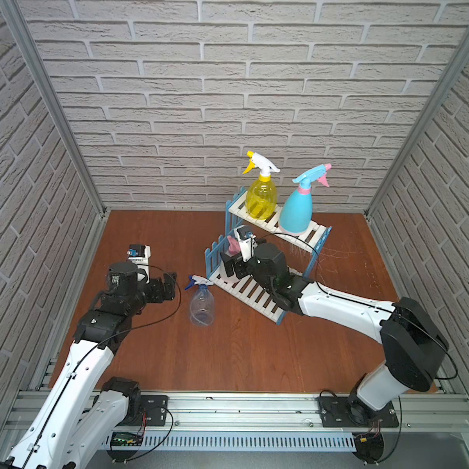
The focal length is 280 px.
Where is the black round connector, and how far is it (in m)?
(369, 447), 0.711 m
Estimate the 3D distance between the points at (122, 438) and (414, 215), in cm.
113.9
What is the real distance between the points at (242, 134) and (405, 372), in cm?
82.3
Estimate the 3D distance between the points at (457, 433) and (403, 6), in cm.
109.9
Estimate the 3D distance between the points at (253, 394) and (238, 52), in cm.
96.0
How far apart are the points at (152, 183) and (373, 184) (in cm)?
90.5
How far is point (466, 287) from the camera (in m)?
0.777
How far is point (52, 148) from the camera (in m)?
0.918
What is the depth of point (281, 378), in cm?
81.1
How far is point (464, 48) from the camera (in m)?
0.765
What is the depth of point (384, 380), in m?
0.551
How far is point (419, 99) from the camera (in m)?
0.894
